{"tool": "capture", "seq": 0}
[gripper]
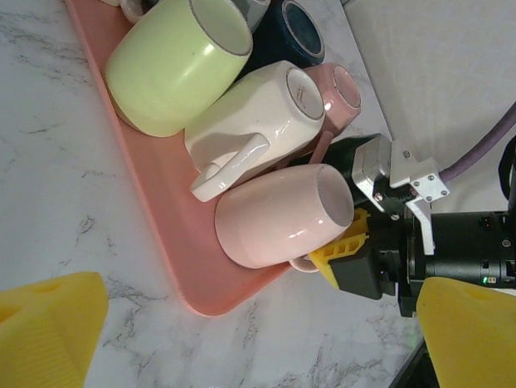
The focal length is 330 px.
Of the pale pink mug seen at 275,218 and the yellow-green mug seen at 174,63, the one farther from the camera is the pale pink mug.
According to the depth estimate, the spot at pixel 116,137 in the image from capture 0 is 25.4 cm from the camera.
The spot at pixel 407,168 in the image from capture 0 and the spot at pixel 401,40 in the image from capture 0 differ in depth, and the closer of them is the spot at pixel 407,168 in the image from capture 0.
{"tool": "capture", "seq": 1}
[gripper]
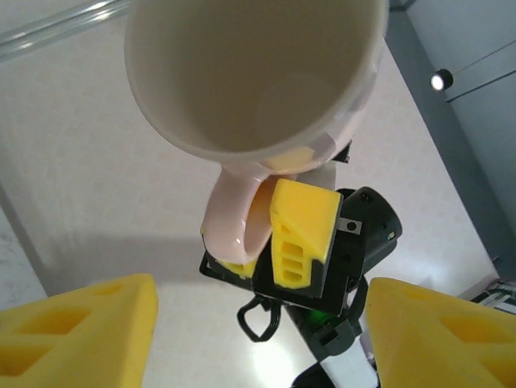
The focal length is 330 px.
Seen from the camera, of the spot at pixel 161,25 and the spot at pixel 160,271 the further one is the spot at pixel 160,271.
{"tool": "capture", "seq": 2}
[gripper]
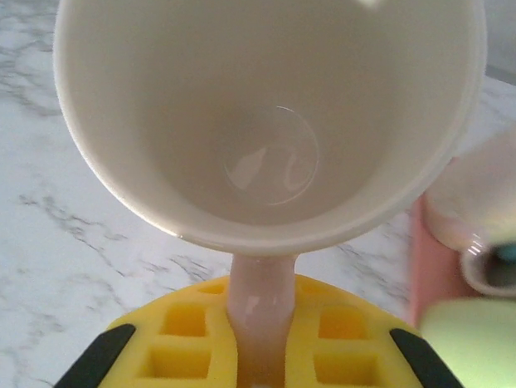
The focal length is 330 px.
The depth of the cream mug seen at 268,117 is 12.9 cm.
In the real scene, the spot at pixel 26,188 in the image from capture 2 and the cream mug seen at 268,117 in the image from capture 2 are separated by 25.6 cm, point to point.
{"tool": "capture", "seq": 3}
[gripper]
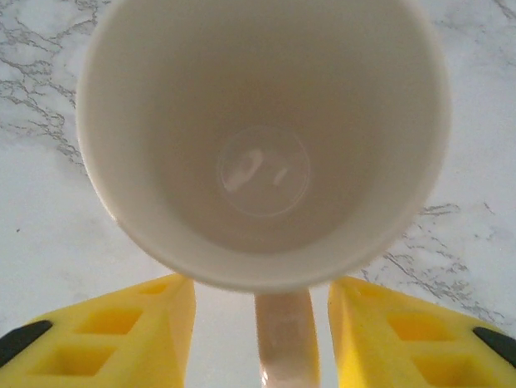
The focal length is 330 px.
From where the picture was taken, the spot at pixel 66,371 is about 6.0 cm away.
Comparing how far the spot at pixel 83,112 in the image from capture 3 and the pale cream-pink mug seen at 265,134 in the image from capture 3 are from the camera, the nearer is the spot at pixel 83,112 in the image from capture 3.
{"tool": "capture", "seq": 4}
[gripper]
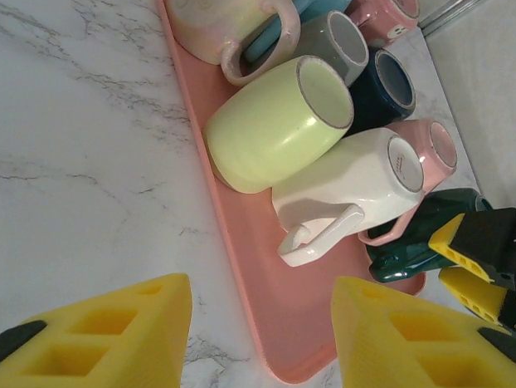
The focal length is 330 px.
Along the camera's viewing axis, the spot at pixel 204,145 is 26.7 cm out.
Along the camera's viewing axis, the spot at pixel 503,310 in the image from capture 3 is 16.2 cm out.
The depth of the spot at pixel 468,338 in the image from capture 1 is 7.1 cm.
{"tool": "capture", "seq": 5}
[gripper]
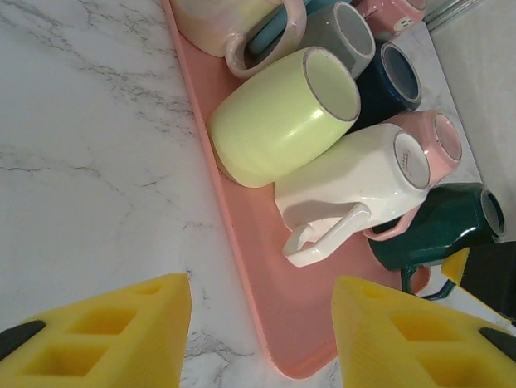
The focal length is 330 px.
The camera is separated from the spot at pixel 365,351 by 6.8 cm.
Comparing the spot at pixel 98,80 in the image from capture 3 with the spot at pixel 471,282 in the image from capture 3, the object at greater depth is the spot at pixel 471,282 in the image from capture 3.
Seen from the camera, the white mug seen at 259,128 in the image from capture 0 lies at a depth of 23.8 cm.
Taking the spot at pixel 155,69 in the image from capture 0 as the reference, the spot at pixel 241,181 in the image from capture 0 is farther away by 7.6 cm.
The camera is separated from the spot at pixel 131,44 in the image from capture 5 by 25.6 cm.
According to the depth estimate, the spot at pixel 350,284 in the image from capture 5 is 8.4 cm from the camera.
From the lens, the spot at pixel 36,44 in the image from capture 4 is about 21.9 cm away.
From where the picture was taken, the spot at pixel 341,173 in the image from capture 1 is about 79.1 cm away.
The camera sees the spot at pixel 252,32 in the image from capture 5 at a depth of 28.3 cm.
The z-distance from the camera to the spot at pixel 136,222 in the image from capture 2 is 28.2 cm.
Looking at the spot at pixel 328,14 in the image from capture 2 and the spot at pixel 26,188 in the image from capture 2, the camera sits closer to the spot at pixel 328,14 in the image from capture 2.
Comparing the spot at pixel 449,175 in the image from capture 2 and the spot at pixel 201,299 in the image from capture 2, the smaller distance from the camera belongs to the spot at pixel 201,299 in the image from capture 2.
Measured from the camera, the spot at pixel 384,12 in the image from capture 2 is 8.2 cm away.
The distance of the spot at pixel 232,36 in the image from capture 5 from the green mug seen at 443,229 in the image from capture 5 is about 25.9 cm.
